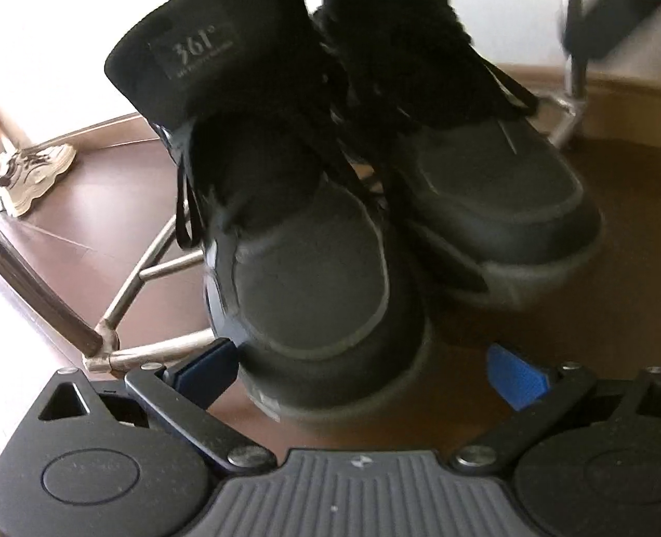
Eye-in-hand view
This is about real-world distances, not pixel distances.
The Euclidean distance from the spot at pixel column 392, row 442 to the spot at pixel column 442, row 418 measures 3 cm.
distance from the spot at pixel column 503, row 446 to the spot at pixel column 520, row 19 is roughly 40 cm
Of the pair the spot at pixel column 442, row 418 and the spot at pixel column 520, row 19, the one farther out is the spot at pixel column 520, row 19.
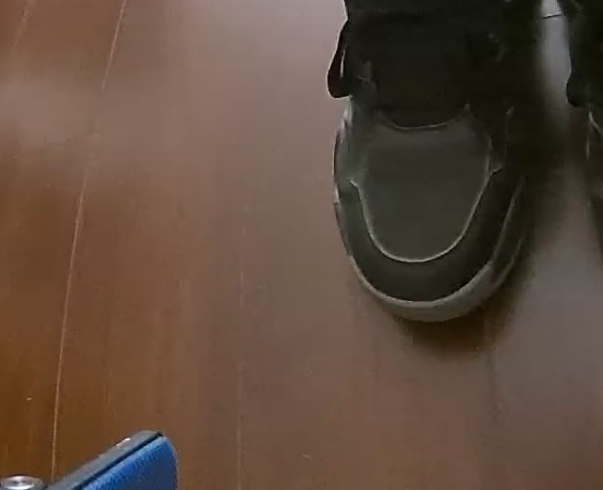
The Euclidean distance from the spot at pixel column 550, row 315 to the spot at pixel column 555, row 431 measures 6 cm.
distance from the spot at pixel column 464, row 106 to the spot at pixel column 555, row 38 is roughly 12 cm
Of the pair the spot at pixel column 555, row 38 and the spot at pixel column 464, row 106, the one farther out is the spot at pixel column 555, row 38.
